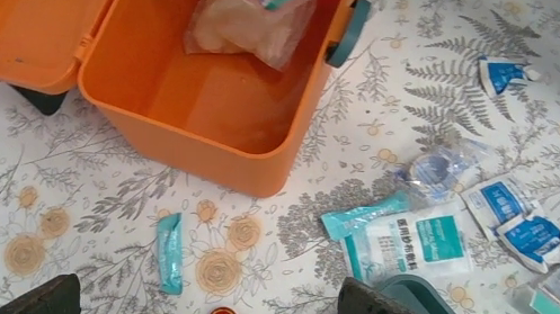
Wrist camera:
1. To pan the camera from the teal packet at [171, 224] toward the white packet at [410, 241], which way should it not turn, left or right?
left
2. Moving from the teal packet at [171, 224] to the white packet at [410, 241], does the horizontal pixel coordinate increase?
yes
